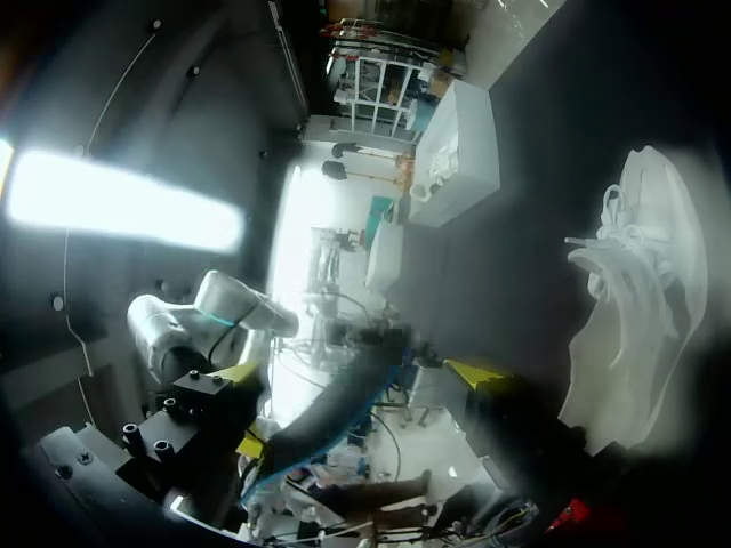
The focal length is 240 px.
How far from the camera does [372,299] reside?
4558mm

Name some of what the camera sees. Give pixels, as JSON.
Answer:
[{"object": "shoe", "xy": [640, 297]}]

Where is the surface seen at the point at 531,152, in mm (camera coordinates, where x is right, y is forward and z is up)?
(289, 285, 205)

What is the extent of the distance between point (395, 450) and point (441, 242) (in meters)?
3.35

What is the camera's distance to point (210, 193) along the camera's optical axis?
3.04 metres

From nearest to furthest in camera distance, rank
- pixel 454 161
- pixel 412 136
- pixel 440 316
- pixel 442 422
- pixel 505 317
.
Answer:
pixel 505 317 < pixel 454 161 < pixel 440 316 < pixel 442 422 < pixel 412 136

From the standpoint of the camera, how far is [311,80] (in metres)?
4.09

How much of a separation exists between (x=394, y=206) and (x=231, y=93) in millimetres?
3219

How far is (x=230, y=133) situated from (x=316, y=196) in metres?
2.23

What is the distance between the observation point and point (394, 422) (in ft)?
10.28

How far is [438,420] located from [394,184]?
4.31 meters

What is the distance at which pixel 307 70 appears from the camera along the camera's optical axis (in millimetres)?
3689

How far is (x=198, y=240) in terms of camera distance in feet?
6.33

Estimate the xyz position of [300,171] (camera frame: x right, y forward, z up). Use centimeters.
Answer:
(-122.1, 474.2, 222.1)

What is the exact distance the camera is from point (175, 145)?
6.410 ft

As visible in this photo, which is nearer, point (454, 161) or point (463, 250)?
point (454, 161)

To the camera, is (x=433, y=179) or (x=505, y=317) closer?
(x=505, y=317)

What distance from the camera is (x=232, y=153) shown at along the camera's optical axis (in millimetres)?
3248
